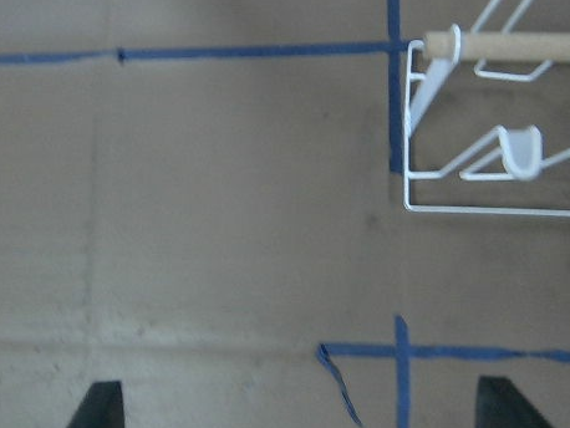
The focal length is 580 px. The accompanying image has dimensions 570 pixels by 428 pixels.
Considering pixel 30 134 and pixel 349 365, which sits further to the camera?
pixel 30 134

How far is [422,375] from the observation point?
44.9 cm

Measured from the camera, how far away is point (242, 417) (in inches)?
18.02

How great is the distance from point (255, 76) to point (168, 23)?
0.303ft

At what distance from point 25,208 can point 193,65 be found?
190 millimetres

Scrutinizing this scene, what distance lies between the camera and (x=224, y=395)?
0.460 m

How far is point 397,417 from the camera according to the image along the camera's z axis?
44.8 centimetres

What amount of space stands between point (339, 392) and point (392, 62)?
265 mm

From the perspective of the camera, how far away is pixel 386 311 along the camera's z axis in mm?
456

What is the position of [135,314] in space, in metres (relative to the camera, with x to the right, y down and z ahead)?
(-0.122, 0.082, 0.472)

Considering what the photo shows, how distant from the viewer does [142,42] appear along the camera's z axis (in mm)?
492

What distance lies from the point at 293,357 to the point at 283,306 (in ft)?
0.130

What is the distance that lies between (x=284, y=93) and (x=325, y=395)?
0.242m

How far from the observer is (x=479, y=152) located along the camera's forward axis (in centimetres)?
45.8

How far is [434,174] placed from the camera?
0.459 meters

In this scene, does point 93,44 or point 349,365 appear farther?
point 93,44

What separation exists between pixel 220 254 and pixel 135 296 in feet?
0.259

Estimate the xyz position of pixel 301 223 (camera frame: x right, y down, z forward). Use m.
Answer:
(0.013, 0.007, 0.467)

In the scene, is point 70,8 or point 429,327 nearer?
point 429,327

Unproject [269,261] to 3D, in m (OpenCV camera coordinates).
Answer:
(-0.013, 0.038, 0.467)

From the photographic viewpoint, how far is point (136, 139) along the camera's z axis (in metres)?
0.484
